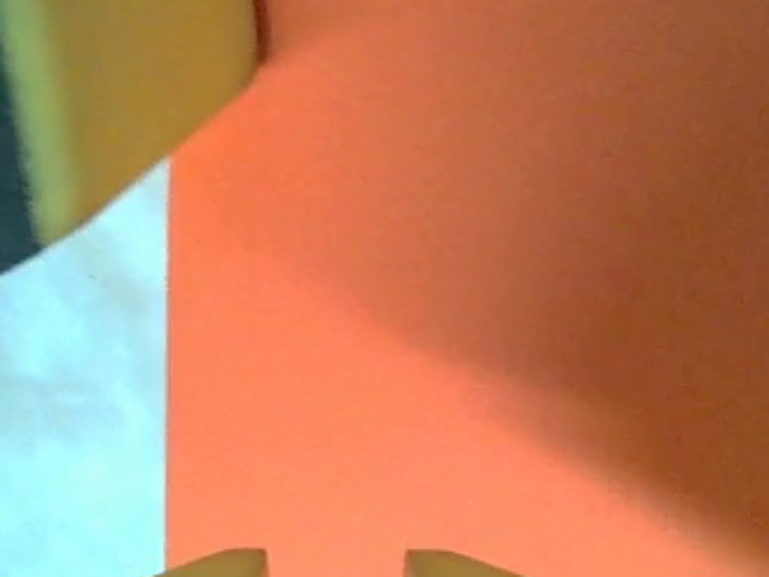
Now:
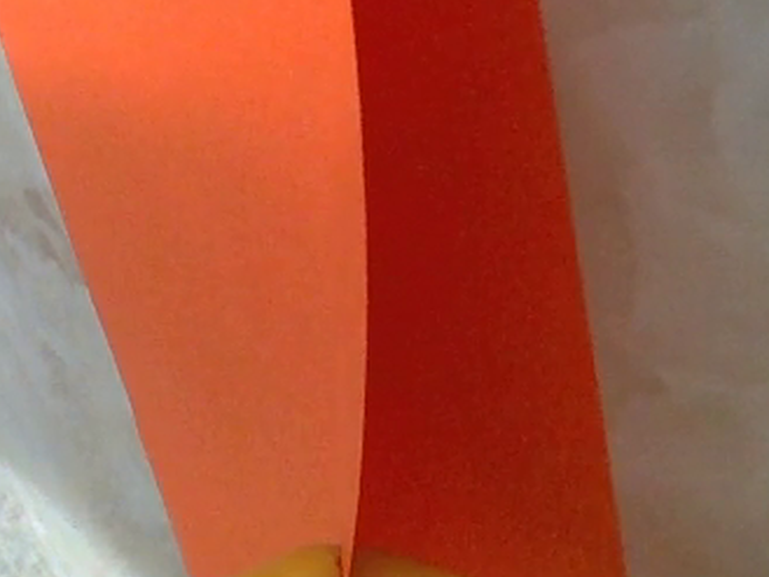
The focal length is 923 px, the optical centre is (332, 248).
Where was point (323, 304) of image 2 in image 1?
[519, 15]
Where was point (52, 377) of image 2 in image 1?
out of view
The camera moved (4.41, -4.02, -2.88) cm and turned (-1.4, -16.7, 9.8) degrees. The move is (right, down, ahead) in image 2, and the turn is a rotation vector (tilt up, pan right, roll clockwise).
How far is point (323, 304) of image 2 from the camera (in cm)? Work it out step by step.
In image 1: (519, 15)
Lens distortion: small
Corrected for the turn = (519, 15) rotated by (1.4, 16.7, -9.8) degrees = (775, -91)
Disparity in x = 775 - 323 = 452 px
Pixels from centre = 775 - 332 = 443 px
Depth = (focal length * move right - pixels from centre * move ahead) / disparity = (923 * 4.41 - 443 * (-2.88)) / 452 = (4070.43 - (-1275.84)) / 452 = 5346.27 / 452 = 11.8 cm
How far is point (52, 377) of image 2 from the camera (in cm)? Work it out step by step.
In image 1: out of view, so can't triangulate
Depth by eye ~ 22.0 cm
